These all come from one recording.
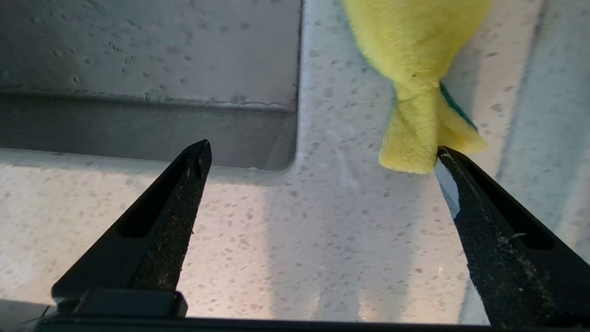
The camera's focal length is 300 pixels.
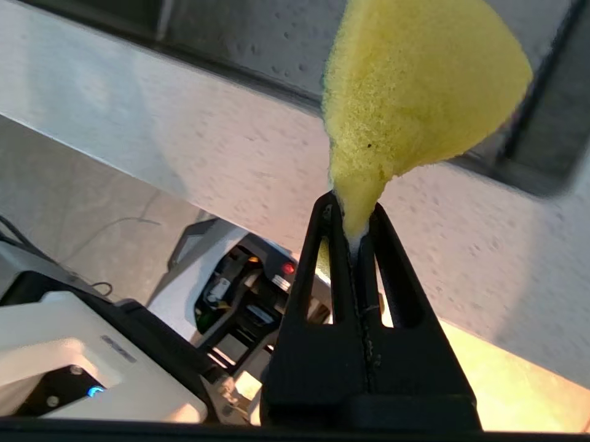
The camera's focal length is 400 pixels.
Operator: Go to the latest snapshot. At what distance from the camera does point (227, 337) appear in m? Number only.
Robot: 1.035
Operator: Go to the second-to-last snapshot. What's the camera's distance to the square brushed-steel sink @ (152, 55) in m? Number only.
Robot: 0.361
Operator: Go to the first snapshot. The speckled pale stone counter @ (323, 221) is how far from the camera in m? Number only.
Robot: 0.163
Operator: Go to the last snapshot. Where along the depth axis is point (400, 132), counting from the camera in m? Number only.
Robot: 0.104
